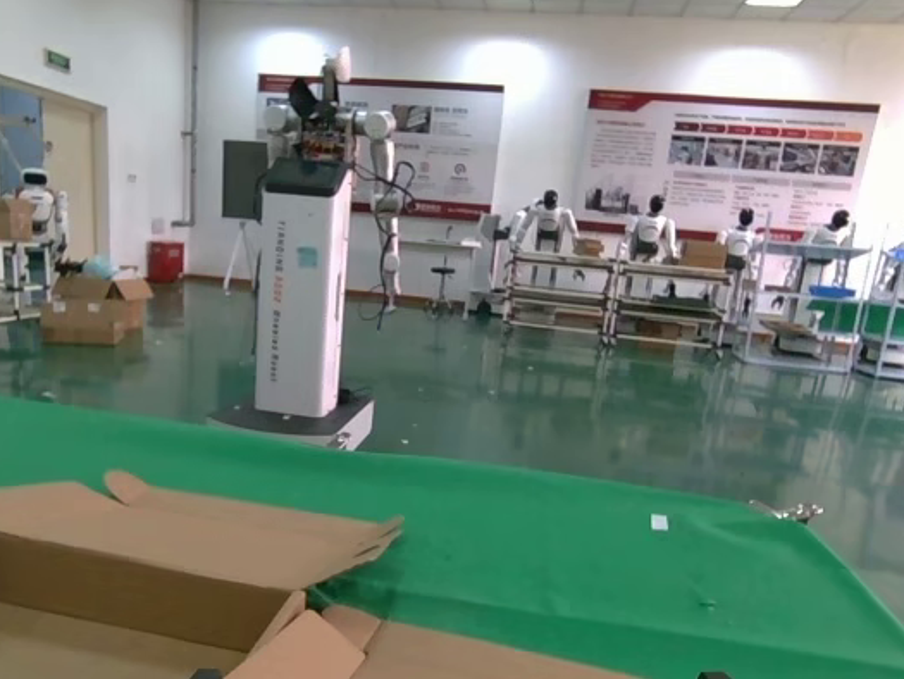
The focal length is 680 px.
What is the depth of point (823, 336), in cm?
563.8
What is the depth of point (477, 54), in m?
6.29
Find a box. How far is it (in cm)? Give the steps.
Pixel: (88, 312)
Edges: (42, 309), (143, 312)
Size in the image = √((143 - 42)² + (312 - 309)²) = 101 px
True size ≈ 70.6 cm
Depth = focal length · true size / size in the image = 680 · 70.6 / 101 = 475.3 cm
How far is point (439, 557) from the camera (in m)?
0.60
